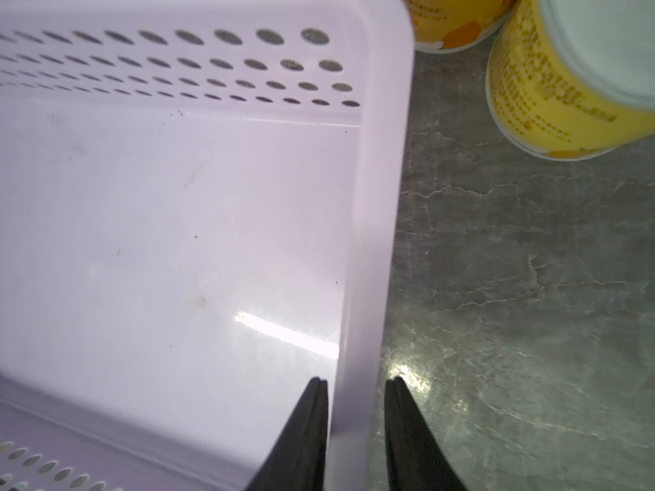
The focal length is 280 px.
how far should the hand go to the side and up or down to be in front of the yellow can at x=554, y=116
Use cm. Answer: 7.2 centimeters to the right and 8.0 centimeters up should do it.
Quick check: fingertips to the yellow can at x=554, y=116, along the approach axis, how far? Use cm. Answer: Roughly 4.5 centimeters.
